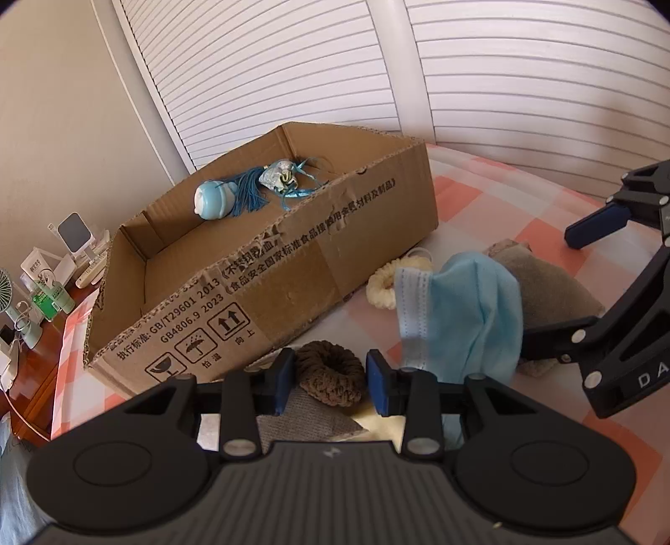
> Estimate the distance that separates the blue face mask located at (x=468, y=318) and the point at (x=219, y=150).
Around 80.0 centimetres
> How far away does the cardboard box located at (x=292, y=268) sit from the point where this was shot?
Around 16.7 centimetres
> From where the camera stands, is the blue face mask located at (x=468, y=318) or the blue plush toy located at (x=213, y=201) closer?
The blue face mask
> From where the camera stands, is the grey cloth located at (x=310, y=419) or the tasselled sachet located at (x=278, y=178) closer?
The grey cloth
> Tell me if the point at (x=156, y=121) is farther away than the point at (x=329, y=408). Return a boolean.
True
> Depth difference? the point at (x=219, y=150) vs. the point at (x=341, y=210).
Around 57.0 centimetres
